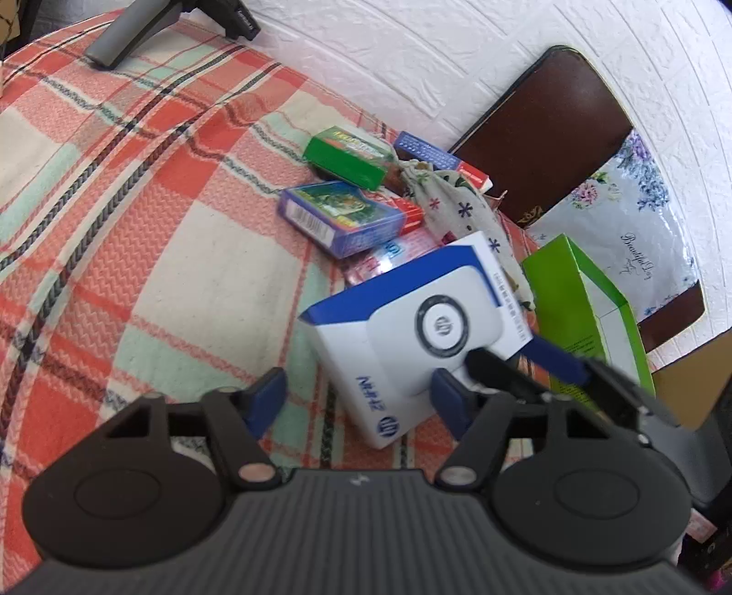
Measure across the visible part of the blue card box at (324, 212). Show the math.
True span ≈ 7.2 cm
Edges: (282, 192), (385, 242)
Span in the image = sqrt((385 - 282)^2 + (242 - 192)^2) = 114 px
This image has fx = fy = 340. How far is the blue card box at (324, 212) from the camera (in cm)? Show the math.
Depth = focal length * true span / span in the image = 340 * 7.2 / 114 = 21.5 cm
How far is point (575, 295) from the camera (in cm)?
29.3
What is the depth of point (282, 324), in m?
0.176
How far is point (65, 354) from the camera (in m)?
0.104
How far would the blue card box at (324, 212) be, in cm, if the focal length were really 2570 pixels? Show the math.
Depth = focal length * true span / span in the image = 2570 * 7.2 / 114 = 162.3 cm
